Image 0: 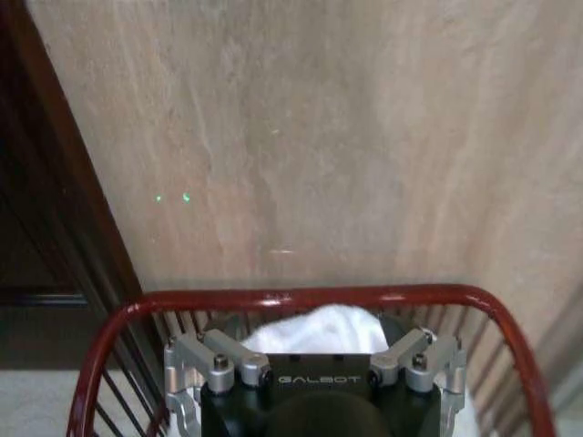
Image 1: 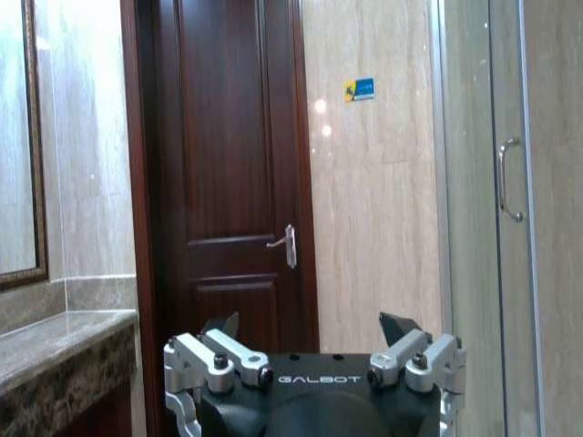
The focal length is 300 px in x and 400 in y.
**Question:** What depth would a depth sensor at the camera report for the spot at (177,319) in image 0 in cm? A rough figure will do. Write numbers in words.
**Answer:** thirty-five centimetres

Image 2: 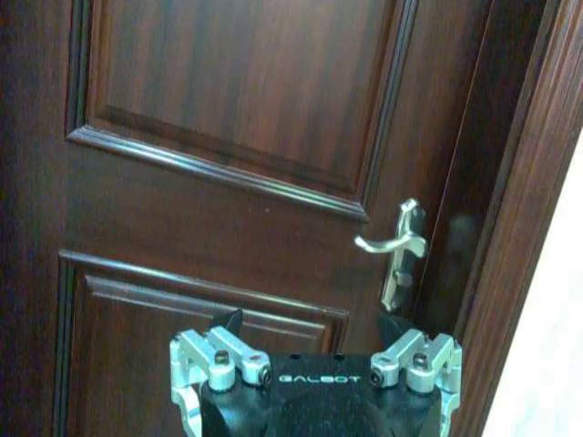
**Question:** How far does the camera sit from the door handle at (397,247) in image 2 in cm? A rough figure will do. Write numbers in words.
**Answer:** forty-six centimetres

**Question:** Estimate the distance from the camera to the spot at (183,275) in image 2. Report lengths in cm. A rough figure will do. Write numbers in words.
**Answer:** forty-seven centimetres

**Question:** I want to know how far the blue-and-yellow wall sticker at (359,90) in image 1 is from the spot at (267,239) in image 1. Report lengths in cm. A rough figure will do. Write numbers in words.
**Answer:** sixty-six centimetres

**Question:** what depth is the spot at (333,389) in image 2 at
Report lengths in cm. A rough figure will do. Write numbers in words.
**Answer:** thirteen centimetres

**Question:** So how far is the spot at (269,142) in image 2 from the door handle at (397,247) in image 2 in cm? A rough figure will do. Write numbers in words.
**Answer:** twenty-three centimetres

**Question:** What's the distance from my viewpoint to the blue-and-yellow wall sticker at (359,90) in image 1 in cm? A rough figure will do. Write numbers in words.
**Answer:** one hundred twenty-eight centimetres

